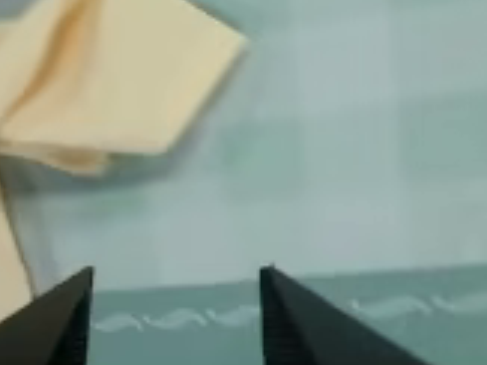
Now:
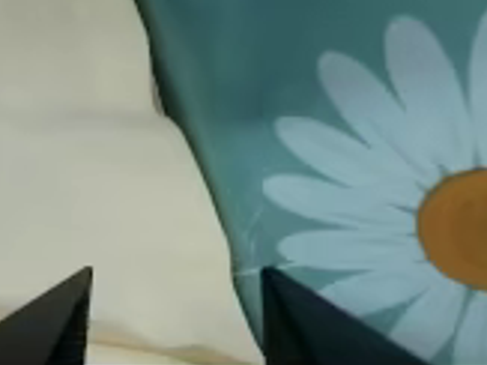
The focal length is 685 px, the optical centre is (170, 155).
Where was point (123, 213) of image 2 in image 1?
out of view
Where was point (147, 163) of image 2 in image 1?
out of view
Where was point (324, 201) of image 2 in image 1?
out of view
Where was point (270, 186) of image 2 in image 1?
out of view
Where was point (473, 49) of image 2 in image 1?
out of view
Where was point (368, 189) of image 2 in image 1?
out of view
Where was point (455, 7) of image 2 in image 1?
out of view
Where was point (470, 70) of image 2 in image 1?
out of view
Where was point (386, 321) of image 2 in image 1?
out of view
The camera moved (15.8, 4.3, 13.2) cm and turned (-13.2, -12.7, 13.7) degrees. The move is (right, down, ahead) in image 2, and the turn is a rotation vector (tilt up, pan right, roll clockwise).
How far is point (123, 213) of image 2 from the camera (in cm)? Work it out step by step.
In image 1: out of view, so can't triangulate
Depth: about 23.0 cm
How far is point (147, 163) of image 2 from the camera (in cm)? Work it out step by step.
In image 1: out of view, so can't triangulate
Depth: about 21.5 cm
